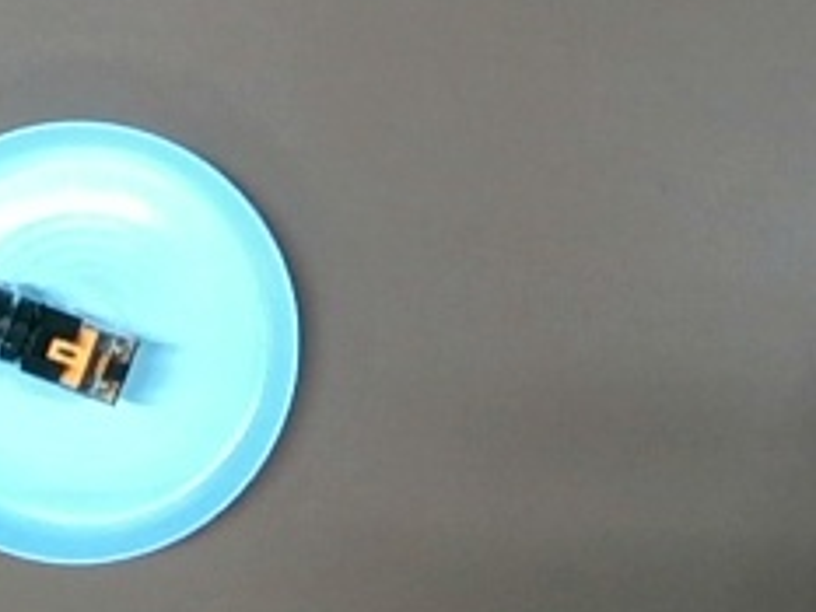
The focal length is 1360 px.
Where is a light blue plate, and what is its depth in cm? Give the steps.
Position in the image: (106, 222)
Endpoints: (78, 124), (78, 561)
Size in pixels = 561 − 124 = 437 px
True size ≈ 18.5 cm
Depth = focal length × true size / size in pixels = 1360 × 18.5 / 437 = 57.6 cm
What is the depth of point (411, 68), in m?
0.589
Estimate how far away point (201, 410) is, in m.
0.582
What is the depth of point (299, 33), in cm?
58.9
